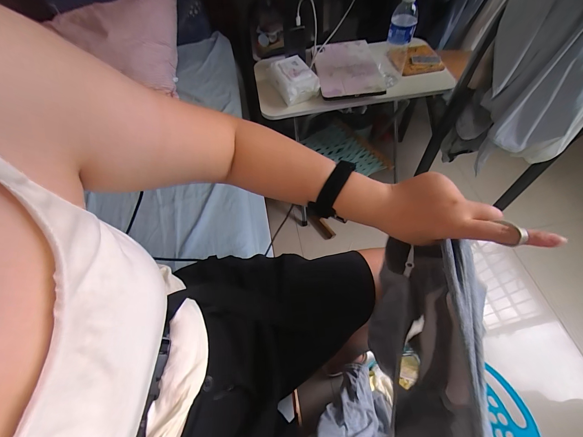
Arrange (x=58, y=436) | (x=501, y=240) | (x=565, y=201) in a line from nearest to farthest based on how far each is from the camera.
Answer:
(x=58, y=436) → (x=501, y=240) → (x=565, y=201)

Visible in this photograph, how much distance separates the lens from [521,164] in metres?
0.96

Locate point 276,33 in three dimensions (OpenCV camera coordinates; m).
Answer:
(-0.056, -0.687, 1.023)

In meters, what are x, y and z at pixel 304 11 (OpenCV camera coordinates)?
(0.034, -0.547, 0.728)

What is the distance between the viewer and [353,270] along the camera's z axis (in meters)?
0.51

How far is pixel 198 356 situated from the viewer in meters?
0.30

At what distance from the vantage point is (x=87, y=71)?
7.09 inches

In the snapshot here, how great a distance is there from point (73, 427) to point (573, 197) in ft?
5.24

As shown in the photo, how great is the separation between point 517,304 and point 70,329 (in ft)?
4.50

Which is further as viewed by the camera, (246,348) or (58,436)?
(246,348)

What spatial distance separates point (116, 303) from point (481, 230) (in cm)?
32.6

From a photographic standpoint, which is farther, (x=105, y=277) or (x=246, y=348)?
(x=246, y=348)

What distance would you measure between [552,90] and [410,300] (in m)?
0.55

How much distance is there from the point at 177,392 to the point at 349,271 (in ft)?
1.08

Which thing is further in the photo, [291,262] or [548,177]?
[548,177]

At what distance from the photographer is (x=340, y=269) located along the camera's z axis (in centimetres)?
51.4

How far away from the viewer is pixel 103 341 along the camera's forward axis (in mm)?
189

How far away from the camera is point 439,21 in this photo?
1011 millimetres

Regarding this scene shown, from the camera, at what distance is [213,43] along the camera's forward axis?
101.4cm

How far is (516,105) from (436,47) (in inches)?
25.63

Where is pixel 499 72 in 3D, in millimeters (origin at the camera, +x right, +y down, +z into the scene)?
(458, -320, 606)

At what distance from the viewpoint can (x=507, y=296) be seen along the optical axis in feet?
3.57

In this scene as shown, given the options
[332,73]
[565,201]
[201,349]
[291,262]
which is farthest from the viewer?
[565,201]
